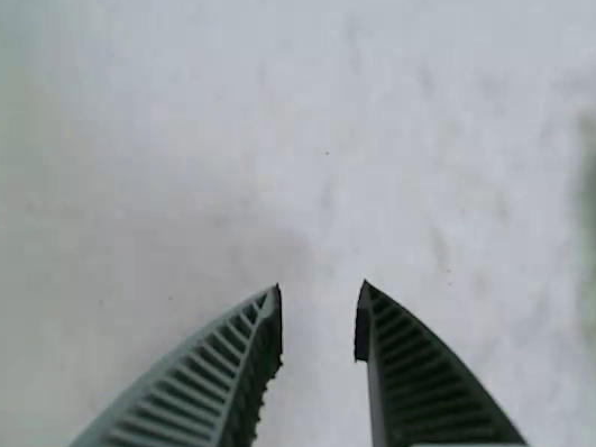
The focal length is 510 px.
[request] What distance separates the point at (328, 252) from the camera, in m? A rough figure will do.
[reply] 0.16 meters from the camera.
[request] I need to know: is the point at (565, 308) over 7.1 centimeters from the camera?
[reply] Yes
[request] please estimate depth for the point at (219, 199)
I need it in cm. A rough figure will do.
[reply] I'd estimate 17 centimeters.
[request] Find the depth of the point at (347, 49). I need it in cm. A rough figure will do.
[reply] Somewhere near 16 centimeters.
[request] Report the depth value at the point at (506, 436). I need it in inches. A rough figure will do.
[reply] About 3 inches.
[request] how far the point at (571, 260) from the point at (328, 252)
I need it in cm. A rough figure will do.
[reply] About 8 centimeters apart.
